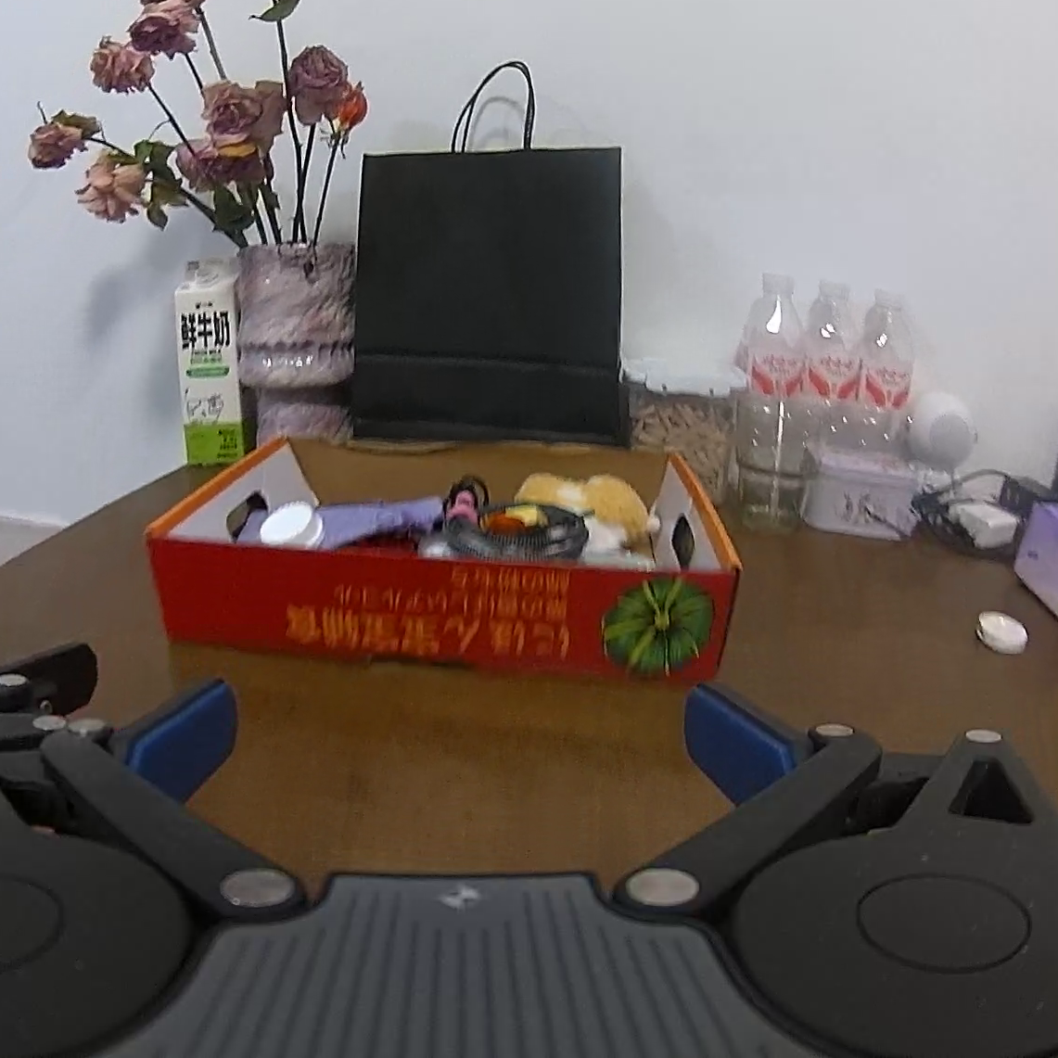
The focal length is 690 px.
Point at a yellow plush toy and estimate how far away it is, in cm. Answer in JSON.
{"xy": [608, 503], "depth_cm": 50.1}
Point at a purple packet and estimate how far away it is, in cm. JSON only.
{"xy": [1056, 545], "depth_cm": 41.1}
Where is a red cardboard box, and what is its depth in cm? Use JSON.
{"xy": [350, 604], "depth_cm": 36.8}
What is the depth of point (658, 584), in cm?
34.2
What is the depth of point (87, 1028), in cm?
3.4
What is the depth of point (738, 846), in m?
0.062
